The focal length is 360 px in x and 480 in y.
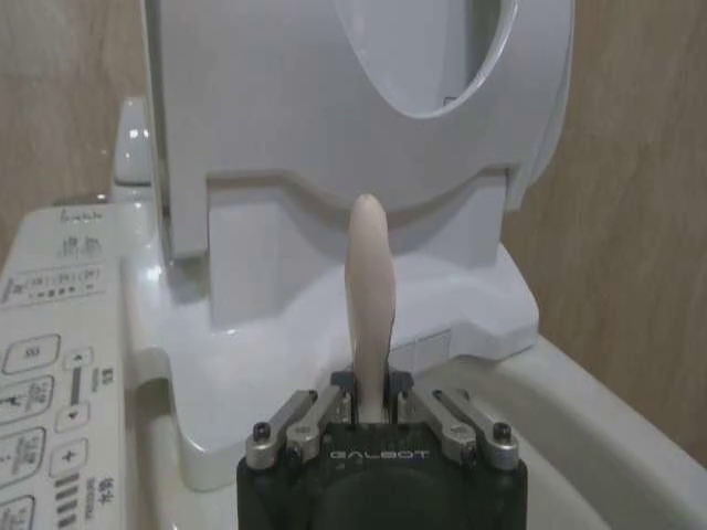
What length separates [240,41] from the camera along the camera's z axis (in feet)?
0.696

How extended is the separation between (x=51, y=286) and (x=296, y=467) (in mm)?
205

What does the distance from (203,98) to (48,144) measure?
333 mm

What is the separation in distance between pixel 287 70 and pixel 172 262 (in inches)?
5.18

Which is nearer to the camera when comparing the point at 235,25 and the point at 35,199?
the point at 235,25

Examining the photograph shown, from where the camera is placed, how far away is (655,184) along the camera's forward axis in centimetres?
55.0

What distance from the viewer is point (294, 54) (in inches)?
9.00

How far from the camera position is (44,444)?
0.146m

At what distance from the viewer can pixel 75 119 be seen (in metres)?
0.424

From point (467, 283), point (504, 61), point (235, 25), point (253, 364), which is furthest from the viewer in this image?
point (467, 283)

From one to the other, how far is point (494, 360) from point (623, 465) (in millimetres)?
128

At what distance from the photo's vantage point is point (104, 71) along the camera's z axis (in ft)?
1.419

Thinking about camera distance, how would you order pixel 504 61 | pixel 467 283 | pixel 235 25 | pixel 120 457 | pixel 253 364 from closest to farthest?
pixel 120 457 < pixel 235 25 < pixel 253 364 < pixel 504 61 < pixel 467 283

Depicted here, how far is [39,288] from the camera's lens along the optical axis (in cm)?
22.0

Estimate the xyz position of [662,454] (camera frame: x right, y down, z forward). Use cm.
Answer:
(25.8, 11.9, 30.2)

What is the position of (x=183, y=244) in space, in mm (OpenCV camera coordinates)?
(-120, -12, 245)

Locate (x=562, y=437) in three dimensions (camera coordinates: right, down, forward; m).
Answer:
(0.202, 0.125, 0.351)

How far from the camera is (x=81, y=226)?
0.276 m

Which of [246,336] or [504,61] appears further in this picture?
[504,61]

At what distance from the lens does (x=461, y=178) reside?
34.8 cm

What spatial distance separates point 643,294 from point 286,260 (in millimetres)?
596

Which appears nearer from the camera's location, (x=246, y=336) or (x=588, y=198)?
(x=246, y=336)

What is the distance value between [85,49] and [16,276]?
0.967ft
